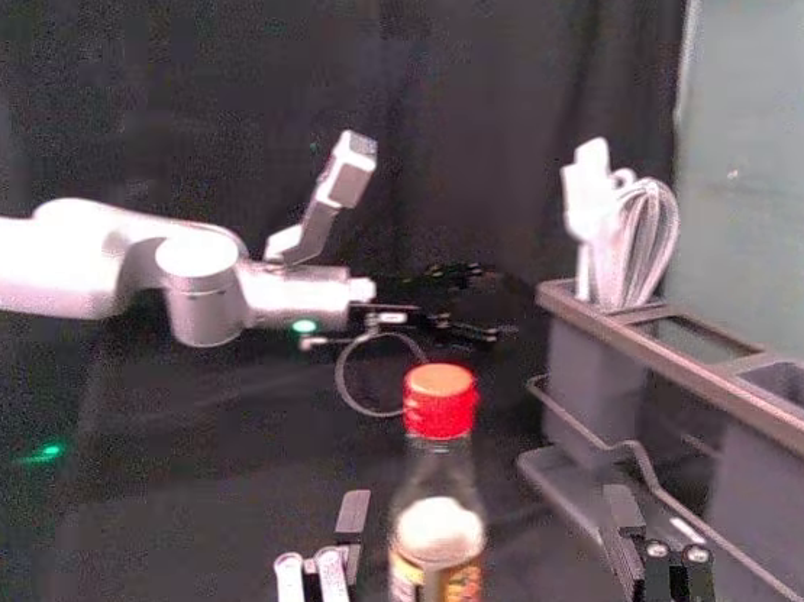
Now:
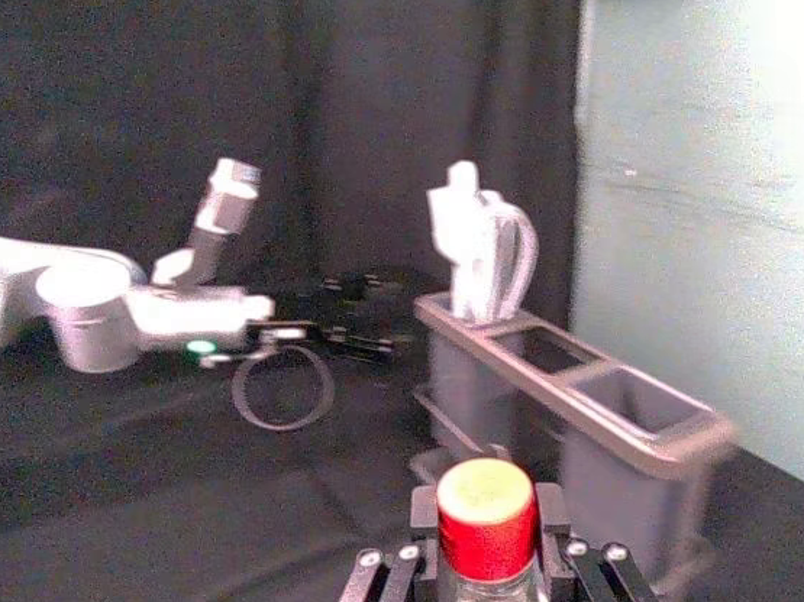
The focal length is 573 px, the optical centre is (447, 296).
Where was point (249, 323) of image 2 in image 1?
[353, 305]
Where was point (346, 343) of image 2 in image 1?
[451, 331]
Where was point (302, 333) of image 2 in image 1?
[405, 318]
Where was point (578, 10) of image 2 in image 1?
[683, 4]
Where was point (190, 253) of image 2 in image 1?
[300, 230]
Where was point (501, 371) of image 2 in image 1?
[644, 359]
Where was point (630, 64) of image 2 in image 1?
[740, 58]
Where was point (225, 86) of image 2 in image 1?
[325, 76]
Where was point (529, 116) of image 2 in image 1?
[625, 113]
